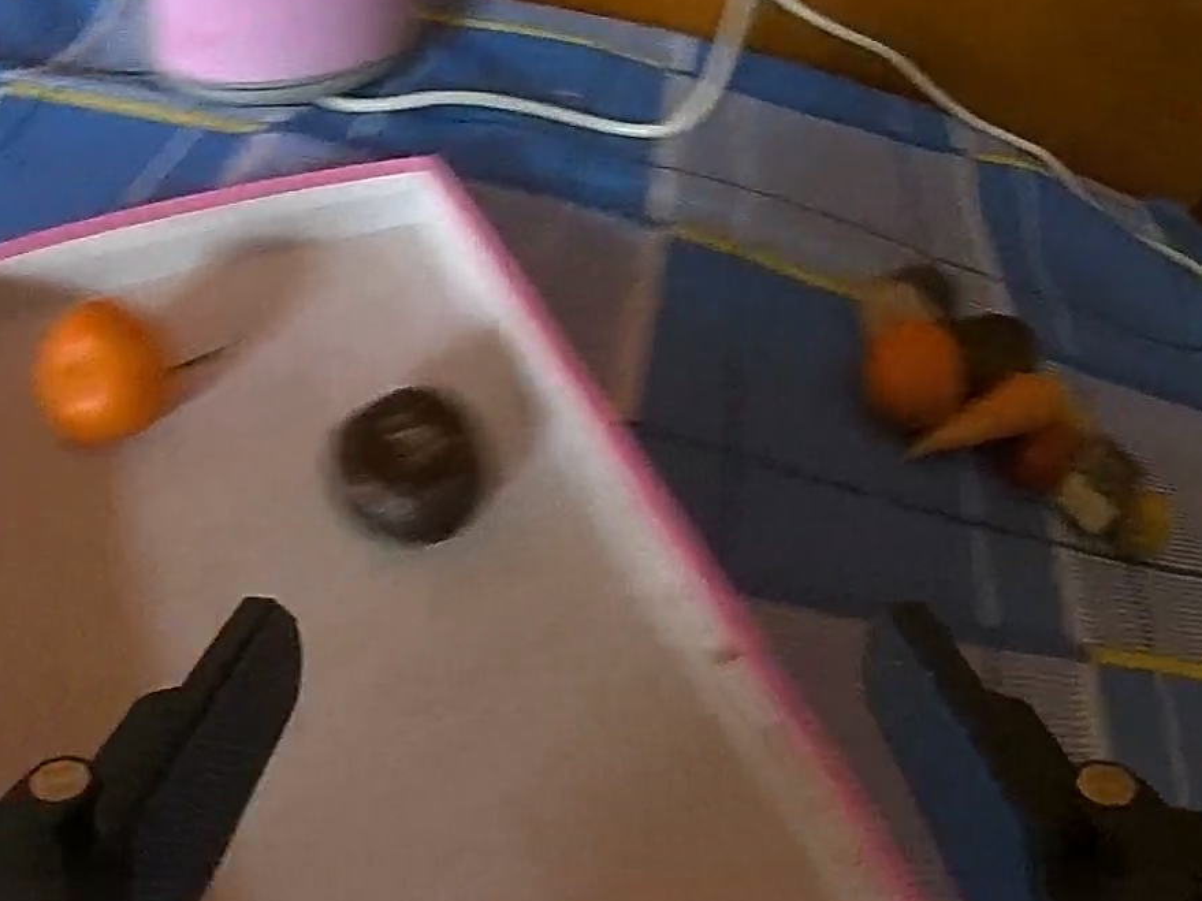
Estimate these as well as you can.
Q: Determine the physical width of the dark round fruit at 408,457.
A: The dark round fruit at 408,457: about 3.6 cm.
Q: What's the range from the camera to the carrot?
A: The carrot sits about 26.5 cm away.
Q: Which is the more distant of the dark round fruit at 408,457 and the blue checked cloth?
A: The blue checked cloth, it's more distant.
